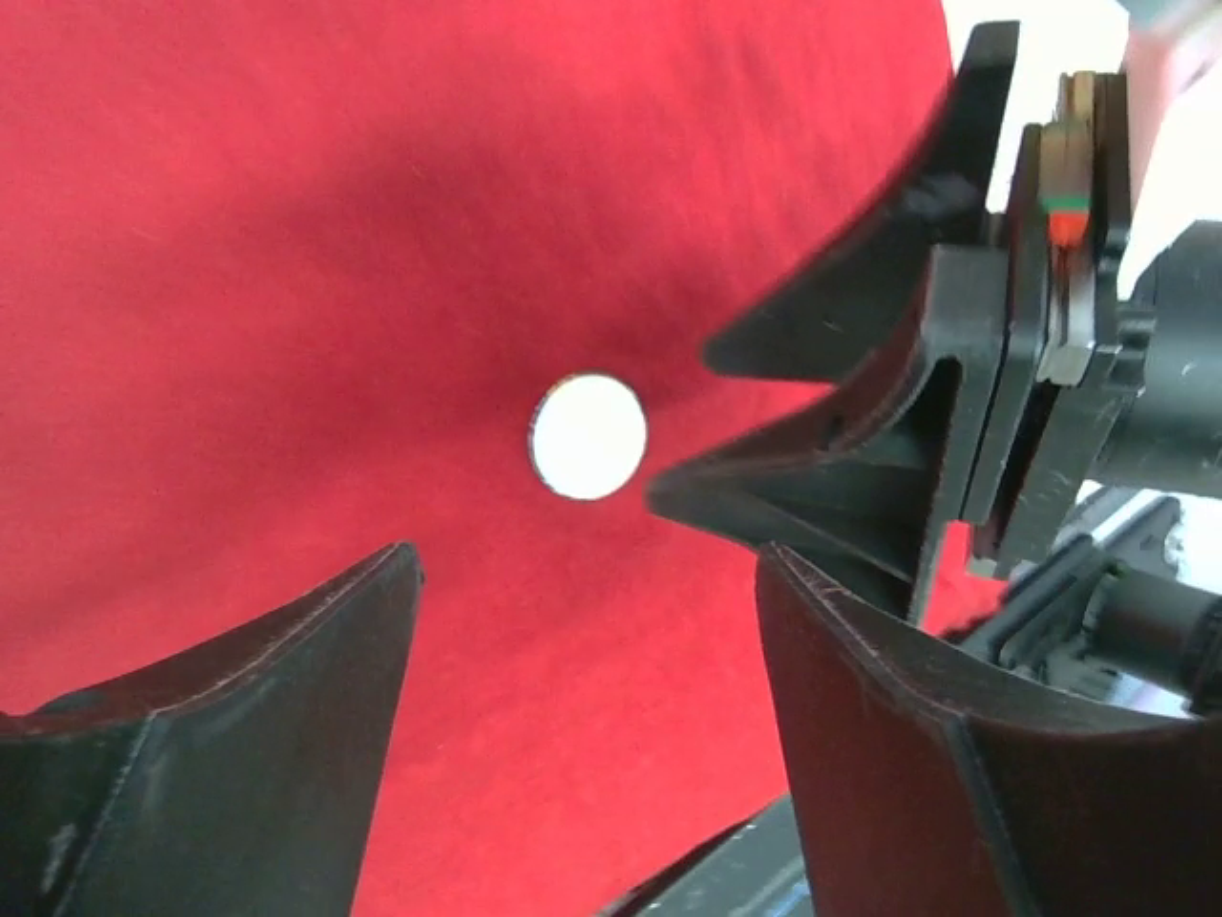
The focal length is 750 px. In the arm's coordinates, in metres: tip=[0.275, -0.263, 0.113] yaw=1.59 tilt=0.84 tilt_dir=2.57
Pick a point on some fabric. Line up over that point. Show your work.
Fabric: at (316, 237)
Going straight down, the gripper lands at: (432, 476)
Error right in the image ≈ -0.029 m
Error up in the image ≈ 0.069 m
Image right, in the arm's axes = (cos(yaw), sin(yaw)) = (cos(1.59), sin(1.59)) = (-0.019, 1.000)
Image up, in the arm's axes = (-sin(yaw), cos(yaw)) = (-1.000, -0.019)
Move = error right * image right + error up * image up = -0.029 * (-0.019, 1.000) + 0.069 * (-1.000, -0.019) = (-0.068, -0.030) m
Target = tip + move = (0.275, -0.263) + (-0.068, -0.030) = (0.207, -0.293) m
Distance to move = sqrt((-0.068)^2 + (-0.030)^2) = 0.074 m
Already lined up (within 0.02 m)? 0.074 >= 0.02, so no
